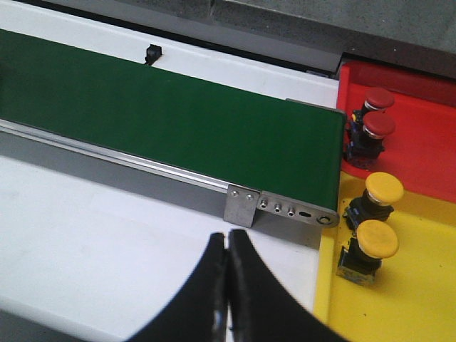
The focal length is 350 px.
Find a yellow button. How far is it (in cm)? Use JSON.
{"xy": [377, 239], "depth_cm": 31.8}
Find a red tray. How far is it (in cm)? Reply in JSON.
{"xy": [420, 153], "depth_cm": 49.6}
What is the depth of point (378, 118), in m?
0.42
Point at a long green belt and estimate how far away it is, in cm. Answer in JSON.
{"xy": [238, 142], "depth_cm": 39.0}
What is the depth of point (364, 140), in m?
0.43
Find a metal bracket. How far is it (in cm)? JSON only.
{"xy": [241, 199], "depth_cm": 36.3}
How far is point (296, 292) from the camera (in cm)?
35.8
